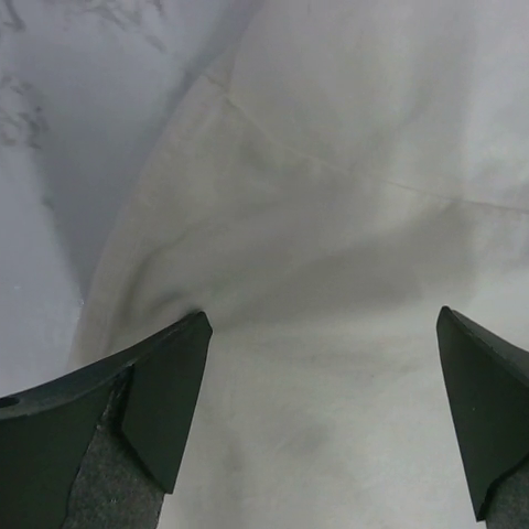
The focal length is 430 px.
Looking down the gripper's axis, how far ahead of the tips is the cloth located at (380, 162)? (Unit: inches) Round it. 2 inches.
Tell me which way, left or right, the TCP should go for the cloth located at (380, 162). Right.
